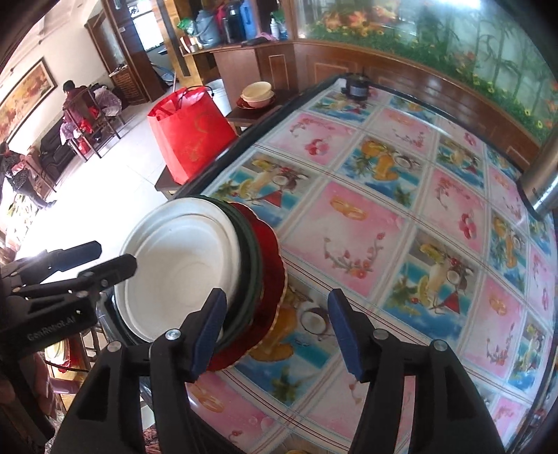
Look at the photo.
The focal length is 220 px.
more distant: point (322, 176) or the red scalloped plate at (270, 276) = point (322, 176)
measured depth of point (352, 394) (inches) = 6.8
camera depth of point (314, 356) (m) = 0.199
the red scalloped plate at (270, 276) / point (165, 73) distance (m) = 4.111
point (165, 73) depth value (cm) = 250.8
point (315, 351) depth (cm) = 20.2
